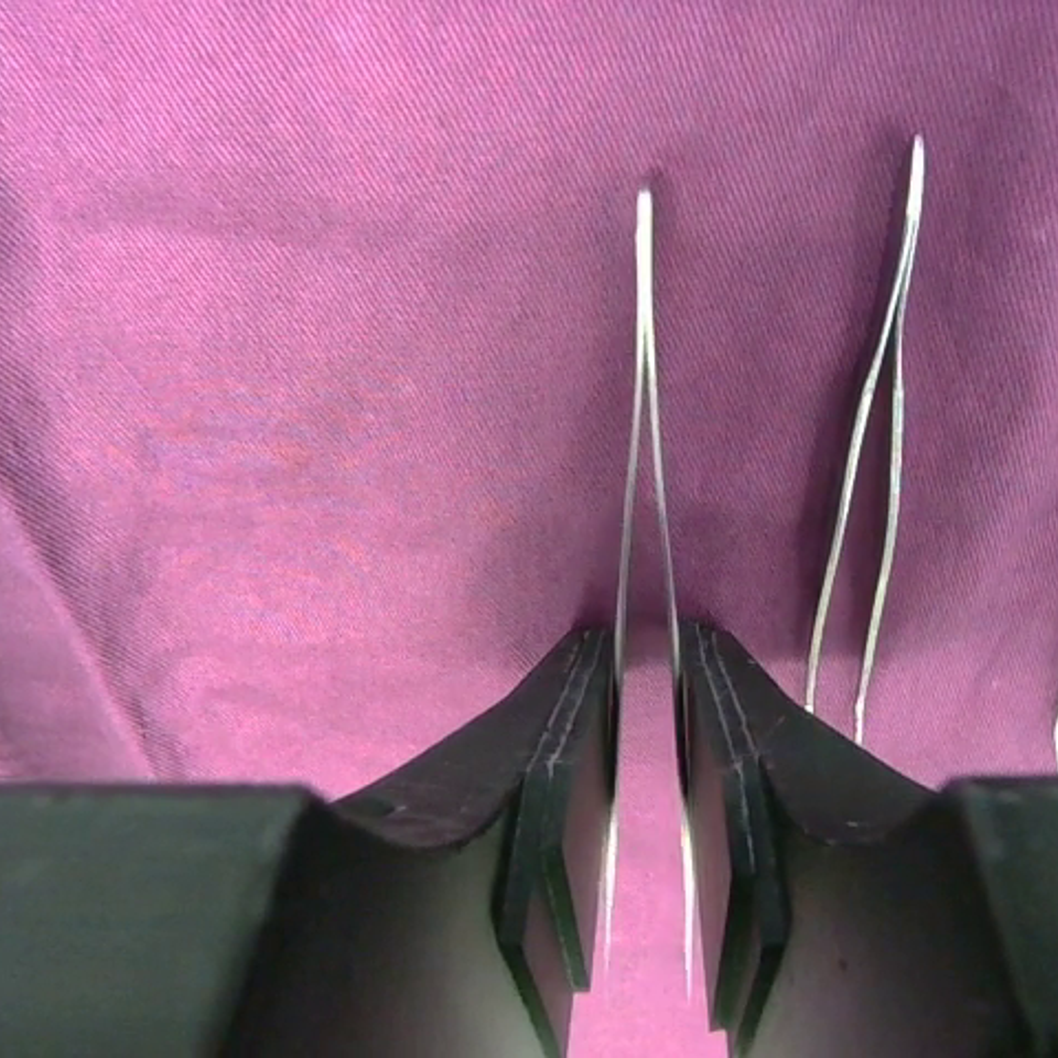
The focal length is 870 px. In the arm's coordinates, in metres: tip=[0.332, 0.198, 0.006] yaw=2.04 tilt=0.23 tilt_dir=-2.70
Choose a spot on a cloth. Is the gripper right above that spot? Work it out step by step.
Cloth: at (294, 265)
Going straight down, the gripper lands at: (633, 635)
Error right in the image ≈ -0.042 m
Error up in the image ≈ 0.066 m
Image right, in the arm's axes = (cos(yaw), sin(yaw)) = (cos(2.04), sin(2.04)) = (-0.452, 0.892)
Image up, in the arm's axes = (-sin(yaw), cos(yaw)) = (-0.892, -0.452)
Move = error right * image right + error up * image up = -0.042 * (-0.452, 0.892) + 0.066 * (-0.892, -0.452) = (-0.040, -0.067) m
Target = tip + move = (0.332, 0.198) + (-0.040, -0.067) = (0.292, 0.131) m
Distance to move = sqrt((-0.040)^2 + (-0.067)^2) = 0.078 m
Lined up (within 0.02 m)? 0.078 >= 0.02, so no
